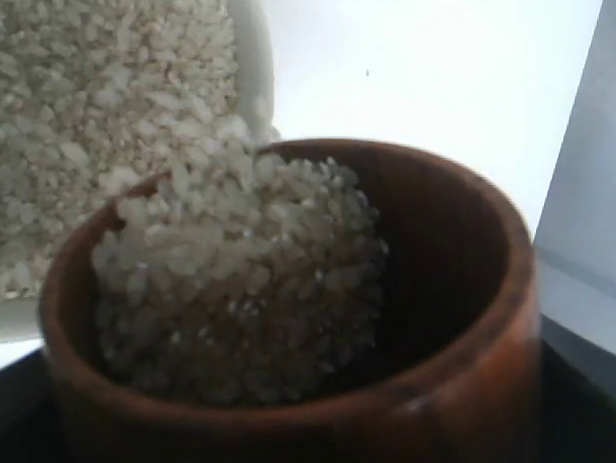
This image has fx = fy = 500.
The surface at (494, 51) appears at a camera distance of 29 cm.
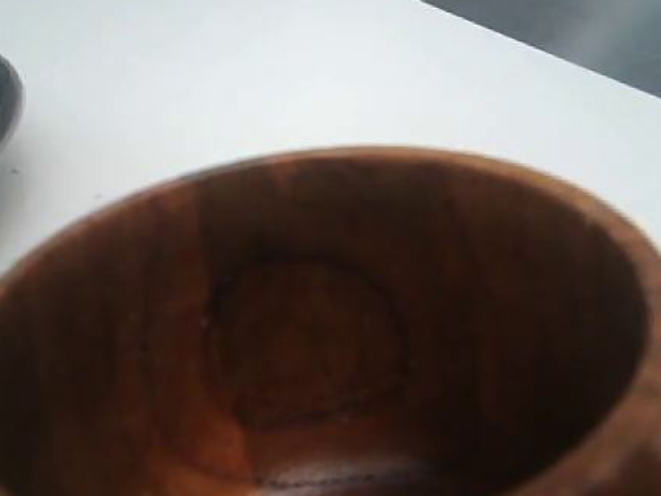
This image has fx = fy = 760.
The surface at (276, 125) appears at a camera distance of 27 cm.
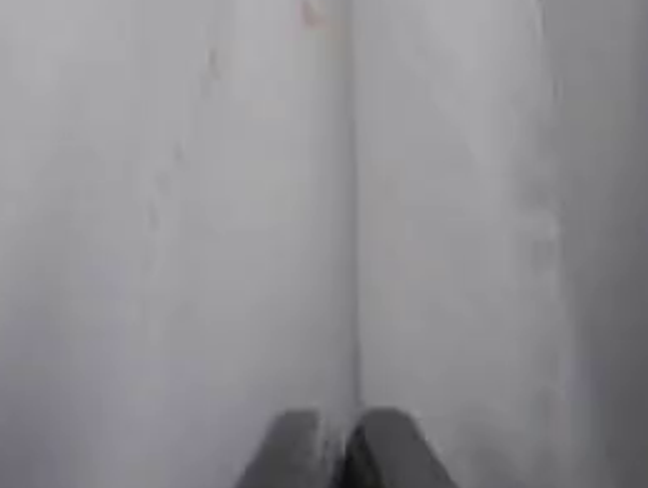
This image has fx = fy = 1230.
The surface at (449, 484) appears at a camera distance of 10 cm.
